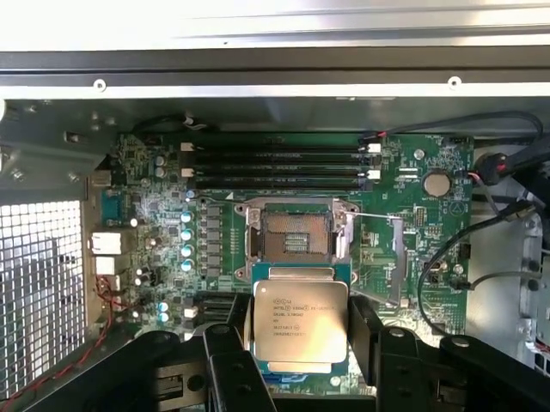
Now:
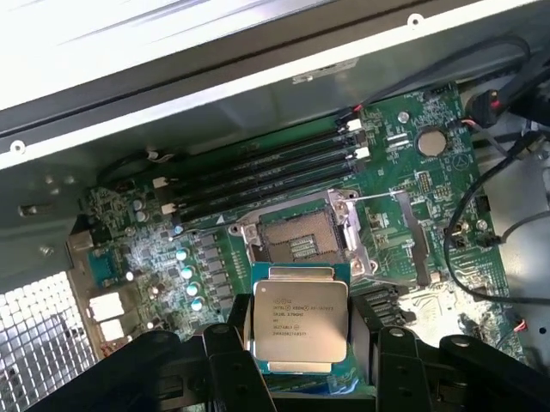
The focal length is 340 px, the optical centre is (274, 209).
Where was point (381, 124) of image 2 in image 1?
[398, 154]
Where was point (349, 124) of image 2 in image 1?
[370, 145]
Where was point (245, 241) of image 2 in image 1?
[246, 222]
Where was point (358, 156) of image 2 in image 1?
[369, 177]
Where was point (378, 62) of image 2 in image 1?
[412, 101]
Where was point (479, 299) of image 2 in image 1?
[437, 333]
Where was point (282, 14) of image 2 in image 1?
[348, 44]
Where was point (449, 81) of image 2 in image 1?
[468, 135]
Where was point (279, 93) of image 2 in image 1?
[320, 102]
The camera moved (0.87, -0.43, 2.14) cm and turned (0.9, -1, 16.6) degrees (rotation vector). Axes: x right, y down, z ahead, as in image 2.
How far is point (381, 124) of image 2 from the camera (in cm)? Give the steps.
Match in image 1: (398, 154)
Lens distortion: small
With the camera's turn undone = (398, 154) rotated by (-0.9, 1, -16.6) degrees = (384, 125)
Shift in x = 384 − 381 = 3 px, too small to triangulate
Depth ≈ 25.8 cm
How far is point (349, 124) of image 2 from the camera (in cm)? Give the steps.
Match in image 1: (370, 145)
Lens distortion: small
With the camera's turn undone = (370, 145) rotated by (-0.9, 1, -16.6) degrees = (354, 125)
Shift in x = 354 − 349 = 5 px, too small to triangulate
Depth ≈ 24.2 cm
